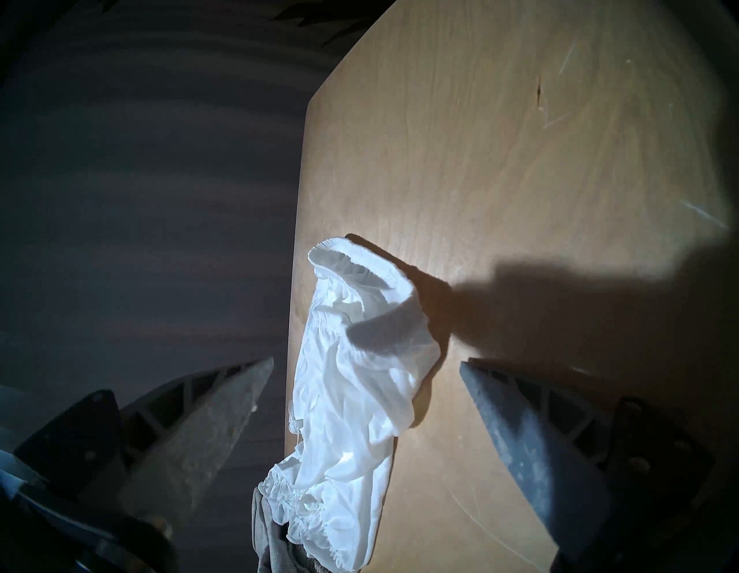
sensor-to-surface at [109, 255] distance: 0.737 metres
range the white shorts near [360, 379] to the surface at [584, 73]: 0.152 metres
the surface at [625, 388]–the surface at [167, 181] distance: 1.009 metres
